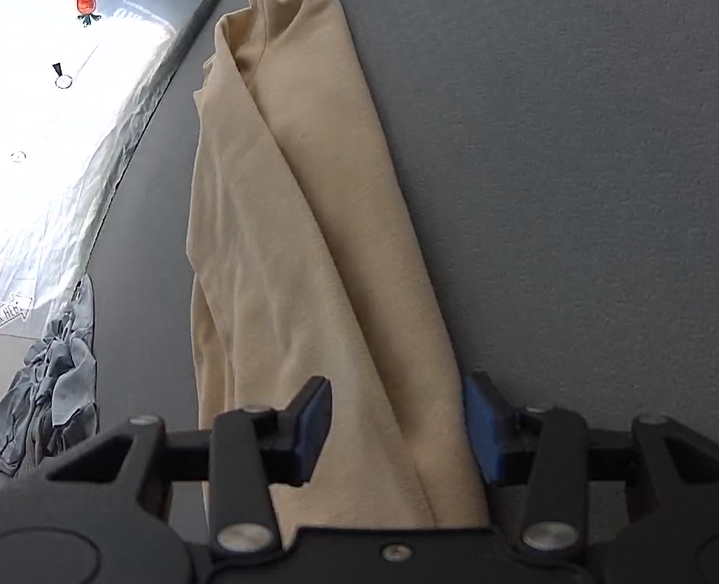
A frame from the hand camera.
Input: Calculate the distance from the spot at pixel (x=348, y=385) to the garment near (x=308, y=229).
Output: 6.9 centimetres.
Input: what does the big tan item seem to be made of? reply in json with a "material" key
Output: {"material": "soft fabric"}
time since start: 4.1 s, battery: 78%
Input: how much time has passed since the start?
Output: 4.1 s have passed since the start.
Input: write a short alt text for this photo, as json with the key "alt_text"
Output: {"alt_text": "a robot gripper over a folded tan cloth item on a dark grey surface"}
Input: How far into the scene is the point near (x=672, y=124), counting from the camera?
Output: 12.4 centimetres.
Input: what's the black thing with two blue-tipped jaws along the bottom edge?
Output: a robot gripper
